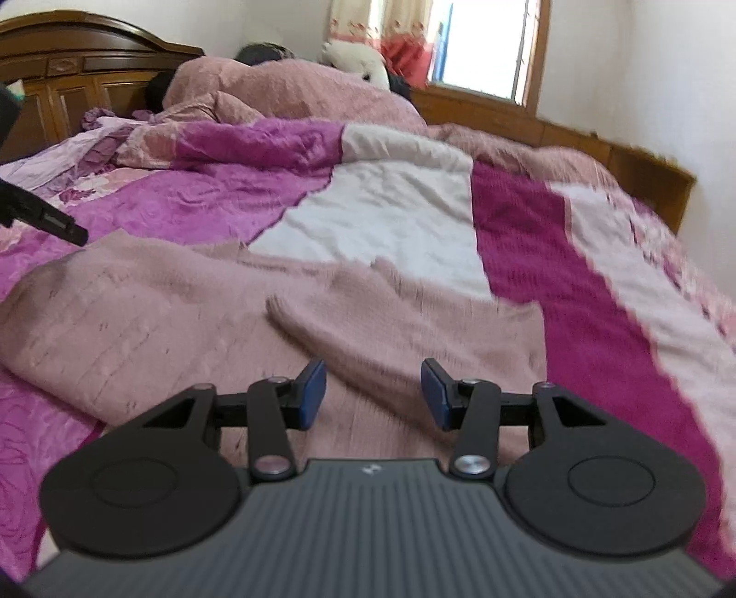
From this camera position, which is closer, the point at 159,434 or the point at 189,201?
the point at 159,434

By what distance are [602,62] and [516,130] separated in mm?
1227

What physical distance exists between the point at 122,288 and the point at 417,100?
2.37m

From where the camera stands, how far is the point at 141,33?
1.04 meters

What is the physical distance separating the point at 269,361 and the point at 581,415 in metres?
0.17

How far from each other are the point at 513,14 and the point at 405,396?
3.19 m

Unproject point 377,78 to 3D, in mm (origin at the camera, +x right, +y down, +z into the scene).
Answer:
(33, -1356, 1986)

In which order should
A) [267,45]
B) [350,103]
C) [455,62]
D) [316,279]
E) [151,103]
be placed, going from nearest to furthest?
[316,279]
[350,103]
[151,103]
[267,45]
[455,62]

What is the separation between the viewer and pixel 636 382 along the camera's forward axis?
0.24 metres

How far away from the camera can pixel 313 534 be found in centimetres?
4.0

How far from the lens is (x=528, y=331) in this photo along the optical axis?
27.0 centimetres

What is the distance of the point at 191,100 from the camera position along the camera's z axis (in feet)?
2.77

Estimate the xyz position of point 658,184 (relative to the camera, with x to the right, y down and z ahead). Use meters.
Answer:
(1.815, -0.624, 1.537)

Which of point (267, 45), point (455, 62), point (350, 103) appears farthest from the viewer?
point (455, 62)

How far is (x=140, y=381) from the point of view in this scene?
0.550ft

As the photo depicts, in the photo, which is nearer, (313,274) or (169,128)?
(313,274)

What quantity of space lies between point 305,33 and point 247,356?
2957 mm

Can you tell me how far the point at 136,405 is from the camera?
0.15m

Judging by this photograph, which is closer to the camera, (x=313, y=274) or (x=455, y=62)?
(x=313, y=274)

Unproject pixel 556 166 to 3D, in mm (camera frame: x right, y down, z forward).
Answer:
(500, -317, 797)

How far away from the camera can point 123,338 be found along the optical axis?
198mm

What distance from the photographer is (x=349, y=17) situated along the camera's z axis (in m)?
2.07

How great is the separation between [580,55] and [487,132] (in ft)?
4.14
